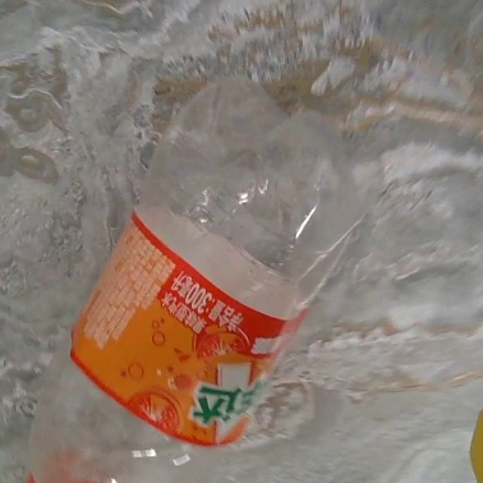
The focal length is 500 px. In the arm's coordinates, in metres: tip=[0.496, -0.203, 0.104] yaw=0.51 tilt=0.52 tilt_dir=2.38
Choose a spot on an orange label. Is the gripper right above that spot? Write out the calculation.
Orange label: pixel (184, 355)
Where the gripper would land: (247, 393)
Error right in the image ~ -0.014 m
Error up in the image ~ 0.009 m
Image right, in the arm's axes = (cos(yaw), sin(yaw)) = (cos(0.51), sin(0.51)) = (0.873, 0.488)
Image up, in the arm's axes = (-sin(yaw), cos(yaw)) = (-0.488, 0.873)
Move = error right * image right + error up * image up = -0.014 * (0.873, 0.488) + 0.009 * (-0.488, 0.873) = (-0.017, 0.001) m
New position = tip + move = (0.496, -0.203) + (-0.017, 0.001) = (0.479, -0.202) m
Distance to move = sqrt((-0.017)**2 + 0.001**2) = 0.017 m
Lined up (within 0.02 m)? 0.017 < 0.02, so yes
